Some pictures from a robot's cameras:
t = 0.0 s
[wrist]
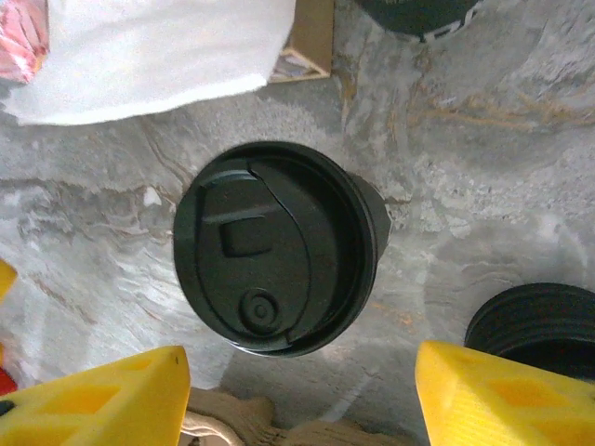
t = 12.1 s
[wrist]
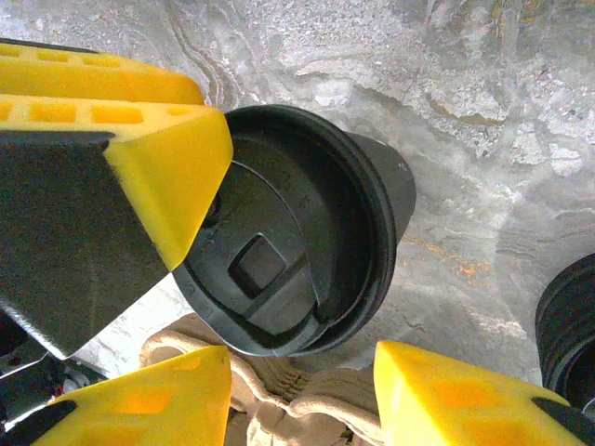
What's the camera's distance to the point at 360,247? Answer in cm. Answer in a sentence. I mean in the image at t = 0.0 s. Looking through the camera, the point at 360,247 is about 13.3 cm away.
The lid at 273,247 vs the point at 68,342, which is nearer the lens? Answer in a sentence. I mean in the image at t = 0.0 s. Between the lid at 273,247 and the point at 68,342, the lens is nearest to the lid at 273,247.
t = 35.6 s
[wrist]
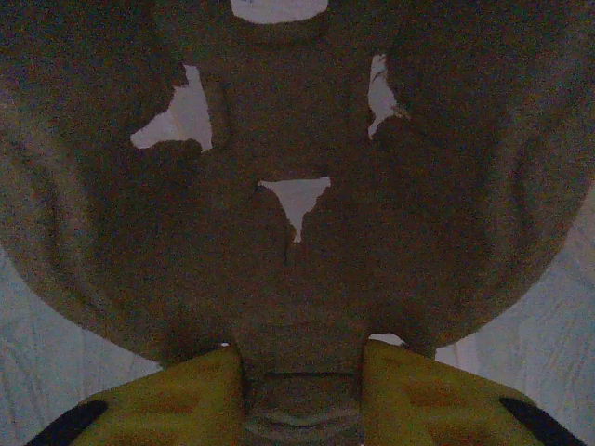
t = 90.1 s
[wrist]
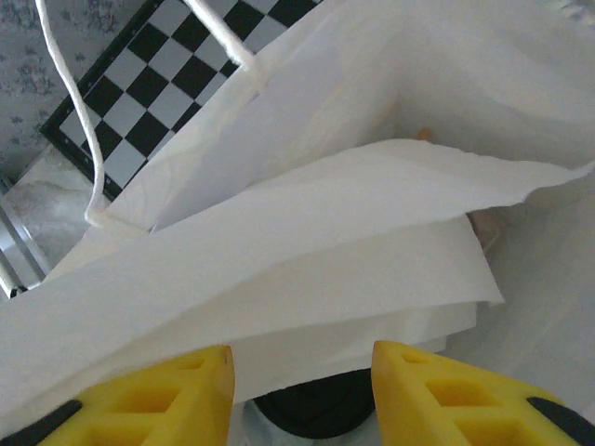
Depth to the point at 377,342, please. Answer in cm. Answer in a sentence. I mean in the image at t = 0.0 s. Judging by eye, the point at 377,342 is 25.2 cm from the camera.
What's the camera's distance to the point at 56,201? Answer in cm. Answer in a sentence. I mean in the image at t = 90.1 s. The estimated depth of the point at 56,201 from the camera is 44.7 cm.
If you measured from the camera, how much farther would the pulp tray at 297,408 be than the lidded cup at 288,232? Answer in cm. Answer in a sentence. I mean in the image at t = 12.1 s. Behind the lidded cup at 288,232, at a greater camera distance, sits the pulp tray at 297,408, by 9.0 cm.
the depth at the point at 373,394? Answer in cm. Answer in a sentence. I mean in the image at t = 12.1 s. The camera is separated from the point at 373,394 by 18.2 cm.
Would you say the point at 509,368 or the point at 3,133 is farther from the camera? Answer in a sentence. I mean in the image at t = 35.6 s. When the point at 509,368 and the point at 3,133 are compared by camera distance, the farther is the point at 509,368.
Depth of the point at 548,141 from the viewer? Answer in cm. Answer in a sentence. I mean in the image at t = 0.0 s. The range from the camera to the point at 548,141 is 19.6 cm.
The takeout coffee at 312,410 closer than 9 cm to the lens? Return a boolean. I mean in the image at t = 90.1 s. False
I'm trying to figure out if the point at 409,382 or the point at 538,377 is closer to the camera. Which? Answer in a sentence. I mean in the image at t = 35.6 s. Of the point at 409,382 and the point at 538,377, the lower depth value goes to the point at 409,382.
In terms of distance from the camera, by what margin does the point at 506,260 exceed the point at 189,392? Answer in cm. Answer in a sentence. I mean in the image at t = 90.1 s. The extra depth of the point at 506,260 over the point at 189,392 is 15.3 cm.
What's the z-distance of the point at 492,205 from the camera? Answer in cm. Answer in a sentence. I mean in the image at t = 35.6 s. From where the picture was taken, the point at 492,205 is about 7.3 cm away.
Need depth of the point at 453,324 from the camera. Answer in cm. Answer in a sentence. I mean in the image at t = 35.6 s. From the lens, the point at 453,324 is about 8.3 cm away.
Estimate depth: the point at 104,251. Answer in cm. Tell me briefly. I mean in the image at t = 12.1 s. The scene depth at the point at 104,251 is 7.6 cm.
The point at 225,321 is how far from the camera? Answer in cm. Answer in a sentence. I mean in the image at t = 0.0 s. The image puts the point at 225,321 at a depth of 14.4 cm.
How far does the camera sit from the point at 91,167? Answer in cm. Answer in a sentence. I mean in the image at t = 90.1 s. Judging by eye, the point at 91,167 is 39.4 cm from the camera.
